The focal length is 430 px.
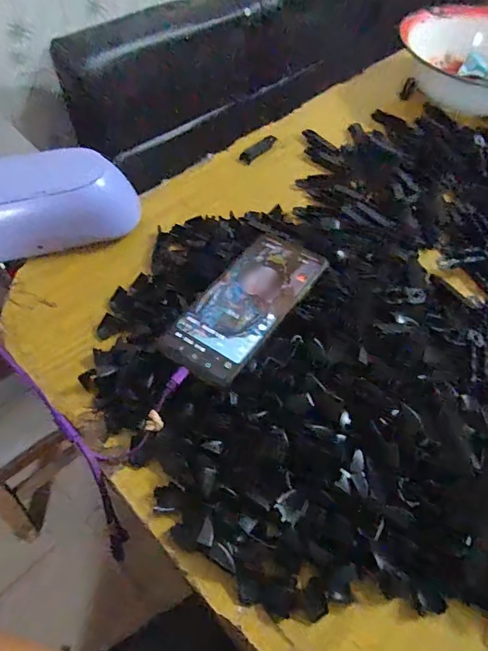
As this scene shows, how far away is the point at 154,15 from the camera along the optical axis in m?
0.871

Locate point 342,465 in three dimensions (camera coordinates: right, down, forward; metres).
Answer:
(0.073, 0.103, 0.317)

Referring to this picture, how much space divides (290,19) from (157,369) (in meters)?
0.984

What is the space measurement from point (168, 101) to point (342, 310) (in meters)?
0.782

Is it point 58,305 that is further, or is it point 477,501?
point 58,305

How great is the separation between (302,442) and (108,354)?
184 millimetres

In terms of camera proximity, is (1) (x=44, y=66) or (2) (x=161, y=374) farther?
(1) (x=44, y=66)

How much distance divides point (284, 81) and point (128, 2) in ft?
1.291

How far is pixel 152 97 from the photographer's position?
91.5 centimetres

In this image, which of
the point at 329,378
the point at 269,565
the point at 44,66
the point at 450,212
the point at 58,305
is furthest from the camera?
the point at 44,66

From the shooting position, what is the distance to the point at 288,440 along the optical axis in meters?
0.323

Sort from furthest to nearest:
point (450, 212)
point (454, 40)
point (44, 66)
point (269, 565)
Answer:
1. point (44, 66)
2. point (454, 40)
3. point (450, 212)
4. point (269, 565)

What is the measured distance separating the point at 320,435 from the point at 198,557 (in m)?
0.122

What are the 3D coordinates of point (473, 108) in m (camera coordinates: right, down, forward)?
(0.347, -0.328, 0.647)

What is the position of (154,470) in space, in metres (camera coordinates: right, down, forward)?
(-0.069, 0.112, 0.329)

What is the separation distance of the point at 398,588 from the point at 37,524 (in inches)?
35.61

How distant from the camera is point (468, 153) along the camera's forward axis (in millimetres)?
559

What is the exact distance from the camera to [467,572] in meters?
0.294

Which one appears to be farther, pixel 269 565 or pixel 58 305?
pixel 58 305

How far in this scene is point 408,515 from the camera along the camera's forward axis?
30.4 cm

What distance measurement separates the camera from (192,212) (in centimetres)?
49.9

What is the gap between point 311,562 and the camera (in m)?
0.296

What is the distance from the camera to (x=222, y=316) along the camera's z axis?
376 mm
